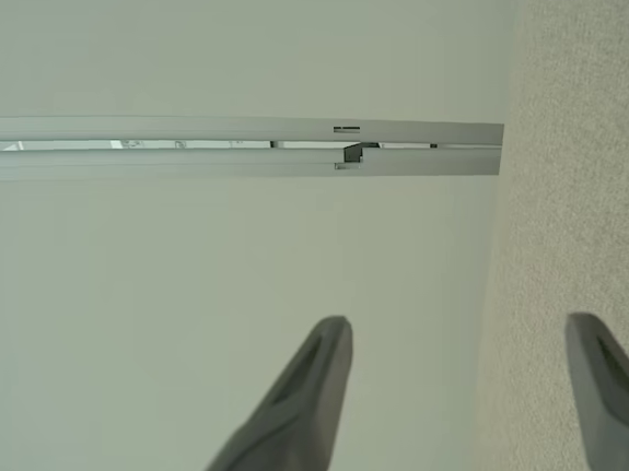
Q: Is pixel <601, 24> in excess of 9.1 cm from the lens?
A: yes
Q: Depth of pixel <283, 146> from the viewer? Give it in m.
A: ~0.767 m
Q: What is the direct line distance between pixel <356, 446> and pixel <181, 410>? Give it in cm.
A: ~30.8 cm
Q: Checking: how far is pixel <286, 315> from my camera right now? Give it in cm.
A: ~86.4 cm
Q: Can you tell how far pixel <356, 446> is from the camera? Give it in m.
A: ~0.969 m
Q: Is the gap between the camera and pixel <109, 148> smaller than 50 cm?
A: no
